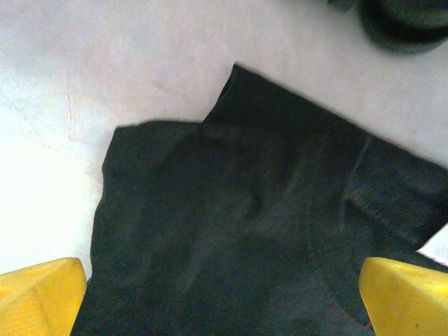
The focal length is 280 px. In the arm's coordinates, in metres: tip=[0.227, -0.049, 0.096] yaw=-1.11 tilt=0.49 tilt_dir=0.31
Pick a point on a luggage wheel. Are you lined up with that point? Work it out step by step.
Luggage wheel: pixel (402, 24)
Spot straight below the gripper: (212, 232)
Offset right in the image ≈ 0.106 m
Offset up in the image ≈ 0.116 m
Image right, in the arm's axes = (cos(yaw), sin(yaw)) = (cos(-1.11), sin(-1.11)) = (0.445, -0.896)
Image up, in the arm's axes = (-sin(yaw), cos(yaw)) = (0.896, 0.445)
Move = offset right × image right + offset up × image up = 0.106 × (0.445, -0.896) + 0.116 × (0.896, 0.445) = (0.151, -0.043) m
Goal = tip + move = (0.227, -0.049) + (0.151, -0.043) = (0.378, -0.092) m
Distance to move = √(0.151² + (-0.043)²) = 0.157 m
Lined up (within 0.02 m)? 0.157 ≥ 0.02, so no
